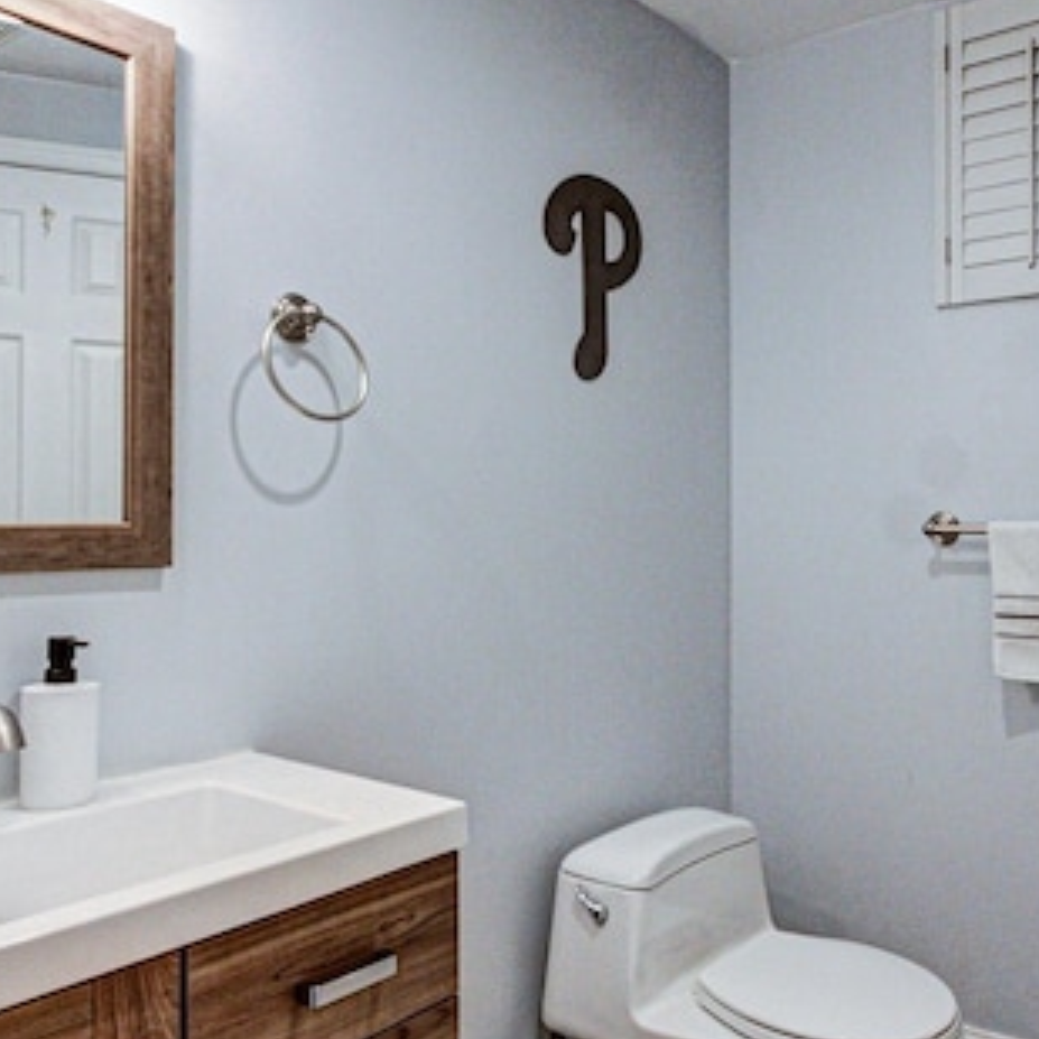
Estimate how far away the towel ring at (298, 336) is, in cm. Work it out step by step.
Endpoints: (313, 300), (313, 422)
True span: about 18.2 cm
Apparent span = 422 - 300 = 122 px
Focal length: about 1090 px
Depth = focal length * true span / apparent span = 1090 * 18.2 / 122 = 162.6 cm
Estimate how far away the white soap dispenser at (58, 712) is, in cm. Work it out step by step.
Endpoints: (57, 635), (57, 810)
True span: about 20.2 cm
Apparent span = 810 - 635 = 175 px
Depth = focal length * true span / apparent span = 1090 * 20.2 / 175 = 125.8 cm
